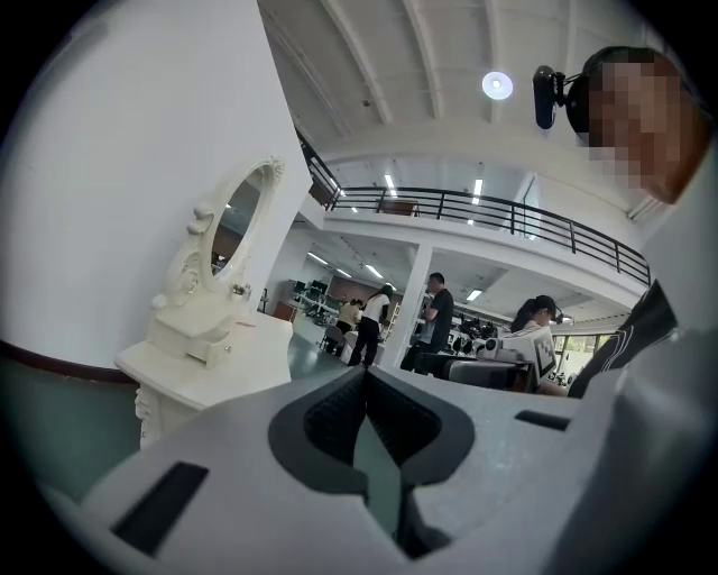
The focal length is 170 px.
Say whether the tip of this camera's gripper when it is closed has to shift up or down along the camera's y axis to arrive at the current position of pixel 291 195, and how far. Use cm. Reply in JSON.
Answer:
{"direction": "up", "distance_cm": 79.4}

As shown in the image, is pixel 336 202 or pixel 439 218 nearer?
pixel 439 218

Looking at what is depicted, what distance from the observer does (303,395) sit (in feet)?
0.220

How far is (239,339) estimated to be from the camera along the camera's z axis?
0.606 meters

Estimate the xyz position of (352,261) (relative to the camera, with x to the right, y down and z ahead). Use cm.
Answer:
(-23.4, -69.2, 497.2)

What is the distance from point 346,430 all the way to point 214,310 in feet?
2.436

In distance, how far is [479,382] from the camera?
13.6 centimetres

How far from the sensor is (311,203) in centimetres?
330.9

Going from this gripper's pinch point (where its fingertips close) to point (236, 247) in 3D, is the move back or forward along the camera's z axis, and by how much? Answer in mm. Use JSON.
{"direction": "forward", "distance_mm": 732}

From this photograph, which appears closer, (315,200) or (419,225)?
(419,225)

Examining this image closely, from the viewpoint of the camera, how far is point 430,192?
3.038m

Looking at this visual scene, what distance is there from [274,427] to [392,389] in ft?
0.188

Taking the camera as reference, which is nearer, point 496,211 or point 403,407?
point 403,407

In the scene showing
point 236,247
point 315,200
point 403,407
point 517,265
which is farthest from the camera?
point 315,200

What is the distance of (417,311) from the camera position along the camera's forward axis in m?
2.652

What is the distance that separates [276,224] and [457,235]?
8.581 ft

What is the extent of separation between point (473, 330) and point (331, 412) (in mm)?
2902

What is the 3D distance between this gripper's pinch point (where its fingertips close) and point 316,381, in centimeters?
4.2

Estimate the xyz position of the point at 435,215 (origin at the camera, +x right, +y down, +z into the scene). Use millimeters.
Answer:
(1416, -1310, 2915)

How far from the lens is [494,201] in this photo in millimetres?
2531

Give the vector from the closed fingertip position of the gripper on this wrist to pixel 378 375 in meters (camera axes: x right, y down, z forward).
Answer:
(0.003, 0.001, -0.017)

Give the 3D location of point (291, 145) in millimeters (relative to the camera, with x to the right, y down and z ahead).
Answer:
(-592, -1183, 1141)

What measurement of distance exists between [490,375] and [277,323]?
113.7 centimetres

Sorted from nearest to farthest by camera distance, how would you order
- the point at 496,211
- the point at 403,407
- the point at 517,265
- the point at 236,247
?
the point at 403,407 < the point at 236,247 < the point at 517,265 < the point at 496,211

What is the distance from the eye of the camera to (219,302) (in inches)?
26.30

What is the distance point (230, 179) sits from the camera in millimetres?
417

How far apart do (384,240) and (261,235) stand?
2.540 metres
